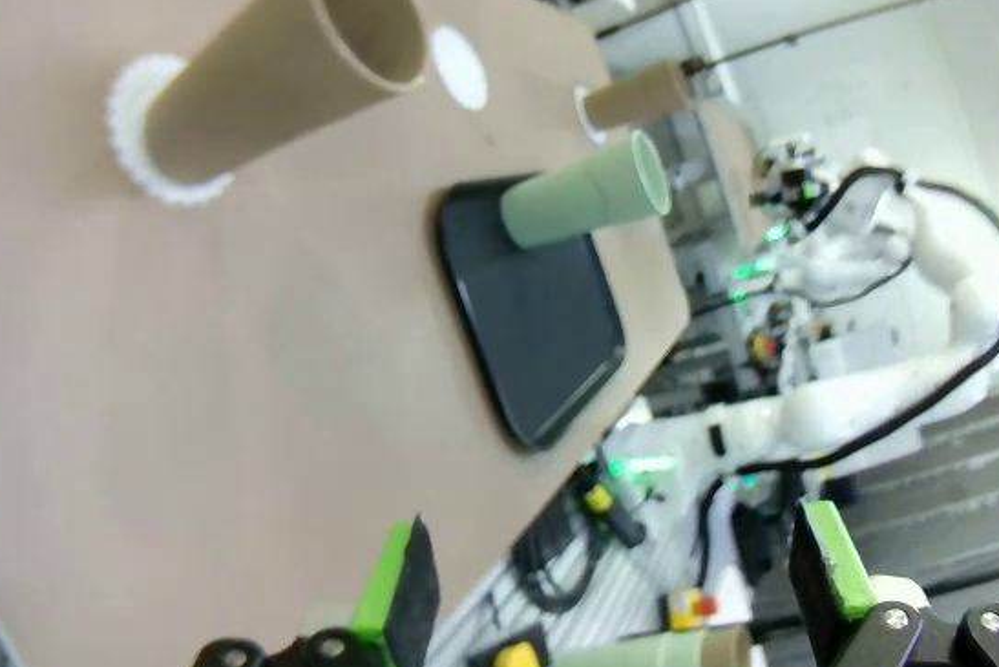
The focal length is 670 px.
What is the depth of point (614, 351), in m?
0.849
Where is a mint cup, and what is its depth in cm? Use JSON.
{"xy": [616, 185], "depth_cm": 62.7}
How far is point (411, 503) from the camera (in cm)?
45.5
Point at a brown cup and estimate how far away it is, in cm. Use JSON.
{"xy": [331, 39], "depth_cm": 25.7}
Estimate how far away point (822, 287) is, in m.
2.400
